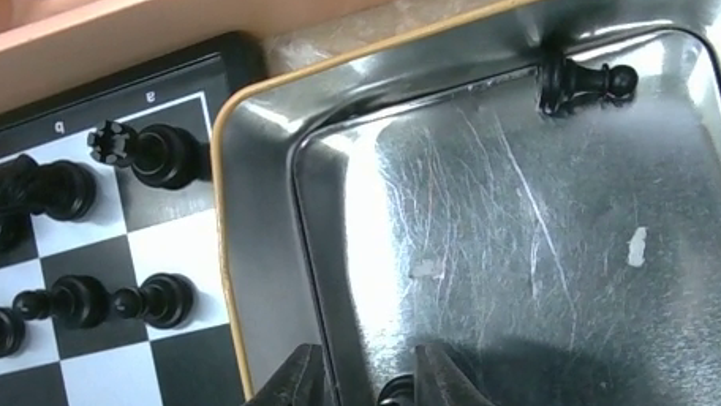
Question: open gripper how much for the black pawn @ (158, 300)?
Answer: About 1.4 centimetres across.

Question: What depth would a depth sensor at the camera report for the metal tray?
Answer: About 17.5 centimetres.

Question: Tell me the distance from the camera to the black pawn @ (158, 300).
Answer: 18.6 centimetres from the camera.

Question: Estimate how far the black pawn @ (158, 300) lies from the metal tray @ (596, 245) in the physical scene.
Answer: roughly 11.6 centimetres

